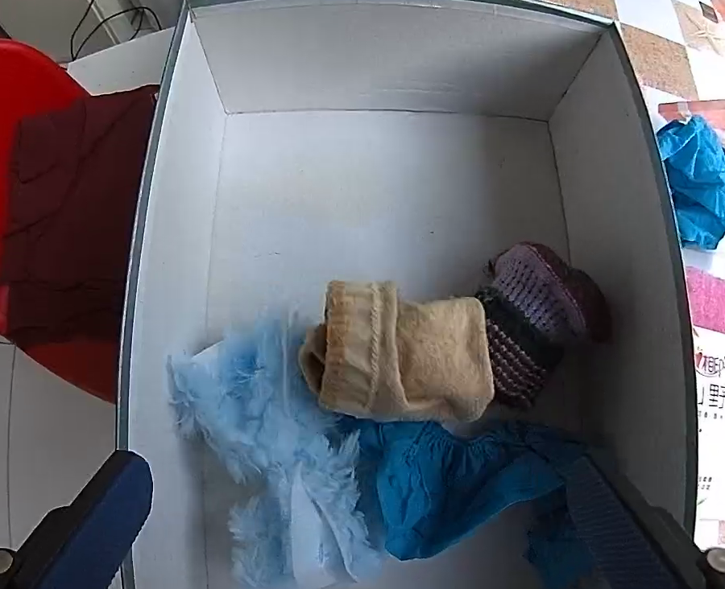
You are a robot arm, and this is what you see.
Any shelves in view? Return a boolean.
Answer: false
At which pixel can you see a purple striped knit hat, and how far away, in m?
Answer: [536, 321], 0.21 m
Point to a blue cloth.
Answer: [451, 482]
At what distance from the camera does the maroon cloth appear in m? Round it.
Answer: roughly 0.50 m
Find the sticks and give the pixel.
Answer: not in the image
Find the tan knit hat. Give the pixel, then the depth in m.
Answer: [403, 357], 0.18 m
